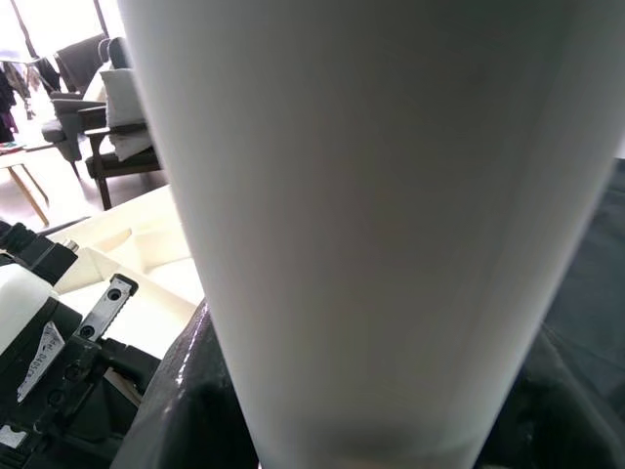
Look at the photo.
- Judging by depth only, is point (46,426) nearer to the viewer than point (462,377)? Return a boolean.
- False
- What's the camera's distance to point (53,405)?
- Approximately 0.14 m.
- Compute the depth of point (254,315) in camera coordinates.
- 0.05 m.
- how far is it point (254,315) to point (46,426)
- Roughly 0.13 m.
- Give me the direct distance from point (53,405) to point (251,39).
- About 0.16 m, straight-line.
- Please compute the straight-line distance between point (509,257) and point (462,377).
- It comes to 0.02 m.
